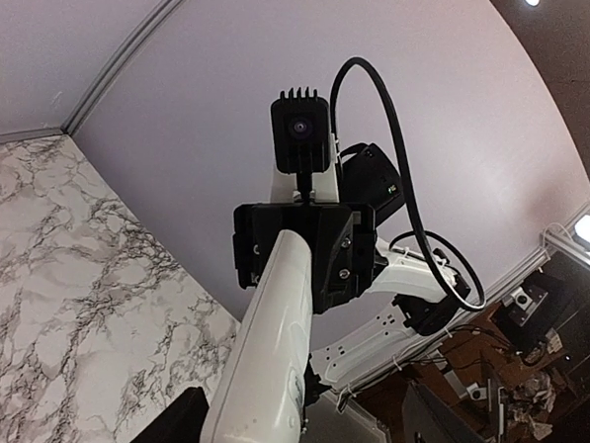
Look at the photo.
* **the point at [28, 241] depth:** 41.1 centimetres
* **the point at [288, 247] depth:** 16.3 centimetres
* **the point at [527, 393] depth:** 232.9 centimetres
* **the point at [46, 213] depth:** 47.9 centimetres
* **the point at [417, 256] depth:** 44.6 centimetres
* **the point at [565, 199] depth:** 66.4 centimetres
